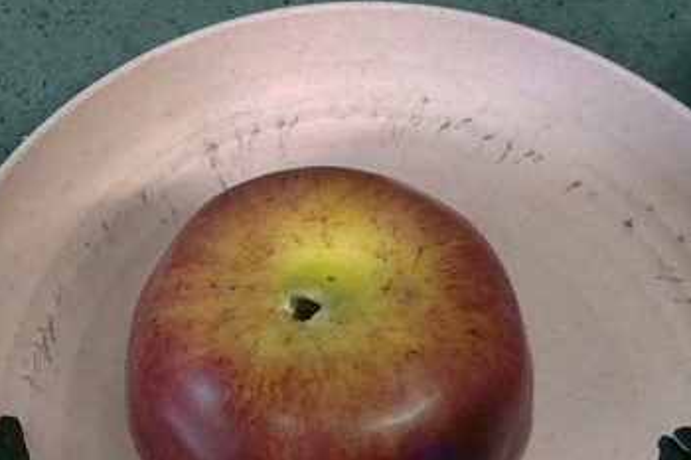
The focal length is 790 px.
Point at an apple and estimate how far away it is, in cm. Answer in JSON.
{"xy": [330, 378], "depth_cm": 12.0}
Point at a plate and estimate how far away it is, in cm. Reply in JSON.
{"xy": [682, 293], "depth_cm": 20.5}
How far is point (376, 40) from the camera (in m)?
0.222
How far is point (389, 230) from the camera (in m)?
0.133
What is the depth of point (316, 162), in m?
0.222
